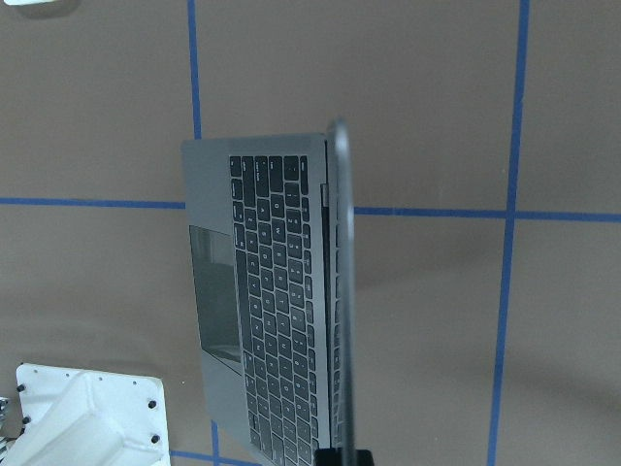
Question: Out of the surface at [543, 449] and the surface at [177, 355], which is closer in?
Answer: The surface at [543, 449].

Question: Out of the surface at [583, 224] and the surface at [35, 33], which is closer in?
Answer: The surface at [583, 224].

